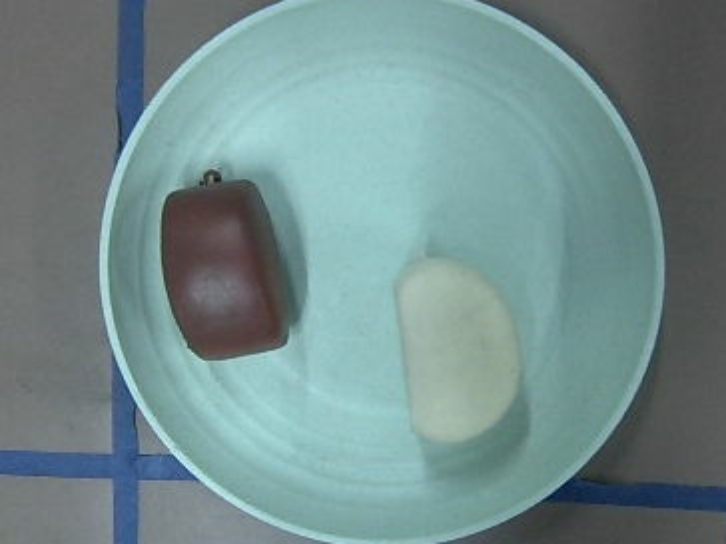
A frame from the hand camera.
1. What's the z-distance of the point at (36,30) from the camera in millimeters? Leave out the unit.
356
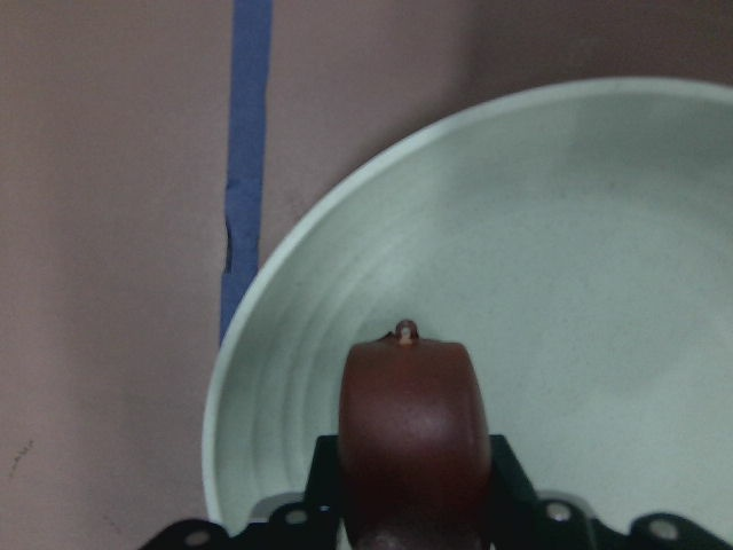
2. What's the z-distance of the point at (561,169) from the camera in millimeters? Leave out the unit.
133
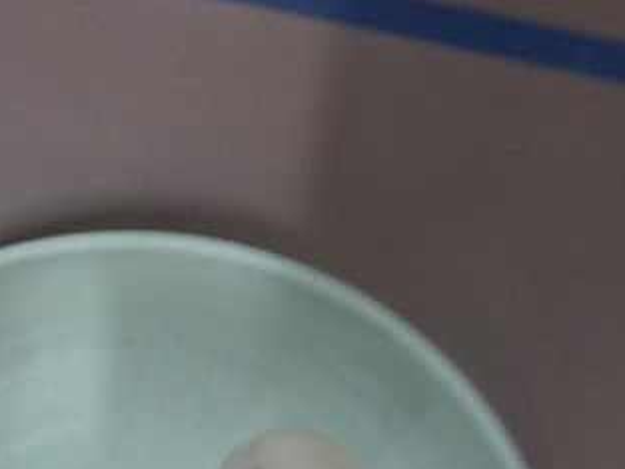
3. What's the z-distance of the point at (596,408) from the camera in millimeters? Leave out the unit.
236
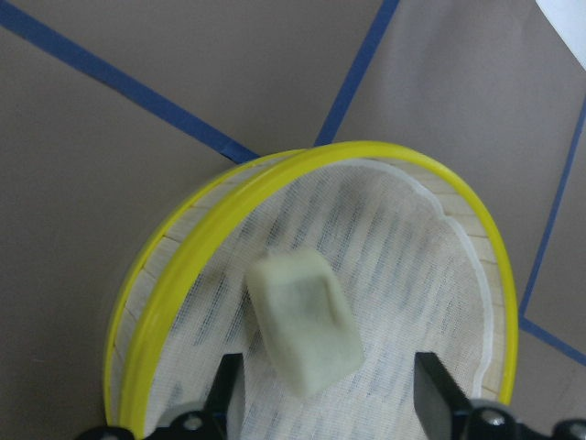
4. What's the z-distance of the point at (568,162) from the camera in millimeters? Leave out the unit.
382
